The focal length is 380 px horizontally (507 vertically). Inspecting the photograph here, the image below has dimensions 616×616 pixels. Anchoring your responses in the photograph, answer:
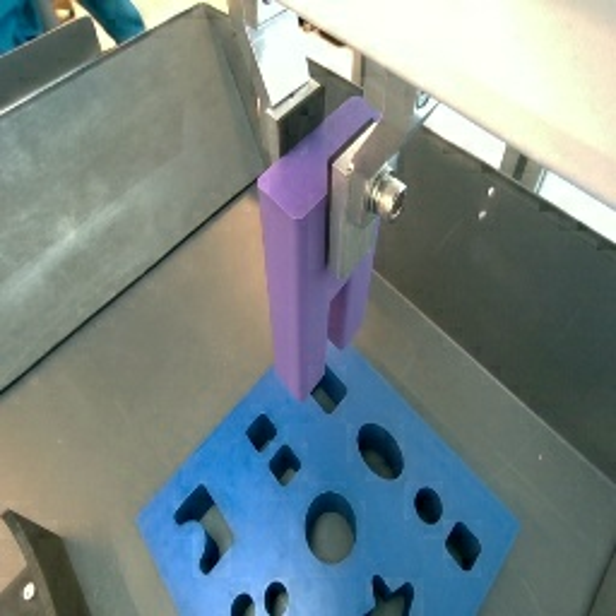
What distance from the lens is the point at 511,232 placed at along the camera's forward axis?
1.153 feet

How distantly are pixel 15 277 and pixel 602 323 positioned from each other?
0.619 m

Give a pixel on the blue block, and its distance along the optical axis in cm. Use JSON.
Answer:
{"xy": [335, 518], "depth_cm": 34.6}

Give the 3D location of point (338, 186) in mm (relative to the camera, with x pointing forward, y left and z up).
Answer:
(119, -12, 29)

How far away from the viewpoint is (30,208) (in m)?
0.456

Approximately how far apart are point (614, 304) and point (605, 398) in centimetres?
7.0

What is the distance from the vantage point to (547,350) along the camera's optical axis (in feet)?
1.182

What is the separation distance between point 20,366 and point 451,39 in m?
0.537

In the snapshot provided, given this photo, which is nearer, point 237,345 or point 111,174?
point 237,345

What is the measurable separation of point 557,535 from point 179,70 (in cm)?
61.4

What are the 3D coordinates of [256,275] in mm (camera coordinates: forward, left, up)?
(501, 60, 32)

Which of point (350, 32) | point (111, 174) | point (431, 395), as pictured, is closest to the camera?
point (350, 32)

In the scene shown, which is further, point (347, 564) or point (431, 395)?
point (431, 395)

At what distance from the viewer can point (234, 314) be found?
18.65 inches

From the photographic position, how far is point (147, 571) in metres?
0.346

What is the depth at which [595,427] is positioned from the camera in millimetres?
350

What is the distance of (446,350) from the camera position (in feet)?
1.414

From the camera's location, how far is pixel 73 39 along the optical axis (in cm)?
59.2
